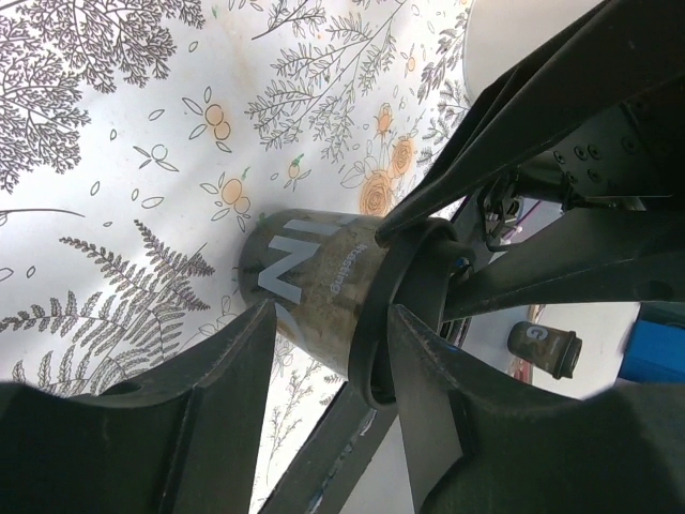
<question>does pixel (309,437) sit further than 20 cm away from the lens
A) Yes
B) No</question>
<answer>A) Yes</answer>
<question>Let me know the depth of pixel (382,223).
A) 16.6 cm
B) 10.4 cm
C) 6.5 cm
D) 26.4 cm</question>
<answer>A) 16.6 cm</answer>
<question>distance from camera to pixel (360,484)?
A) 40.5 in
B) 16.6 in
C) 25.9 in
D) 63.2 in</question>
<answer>B) 16.6 in</answer>
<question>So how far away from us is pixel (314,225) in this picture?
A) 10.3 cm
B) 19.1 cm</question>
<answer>B) 19.1 cm</answer>
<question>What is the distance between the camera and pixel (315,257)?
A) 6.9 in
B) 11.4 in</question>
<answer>A) 6.9 in</answer>
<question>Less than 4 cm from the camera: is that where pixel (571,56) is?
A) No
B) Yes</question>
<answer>A) No</answer>
